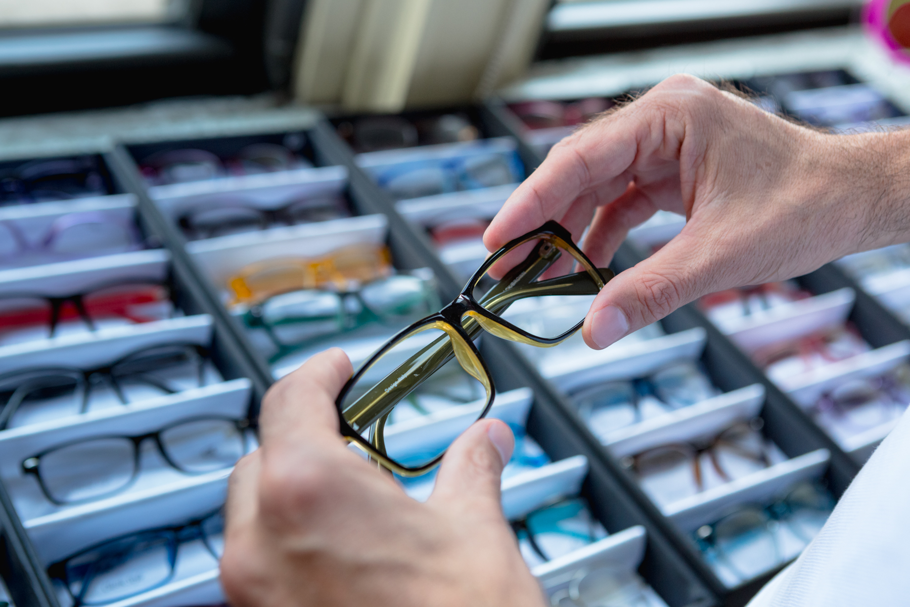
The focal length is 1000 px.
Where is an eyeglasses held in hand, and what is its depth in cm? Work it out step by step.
Location: (461, 336)
Edge pixels: (344, 434), (579, 249)
Size in pixels = sqrt((579 - 344)^2 + (434 - 249)^2) = 299 px
Actual size: about 12.8 cm
Distance from the camera = focal length * actual size / size in pixels = 1000 * 12.8 / 299 = 42.8 cm
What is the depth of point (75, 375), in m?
0.58
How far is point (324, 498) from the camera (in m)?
0.31
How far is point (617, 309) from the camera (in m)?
0.41
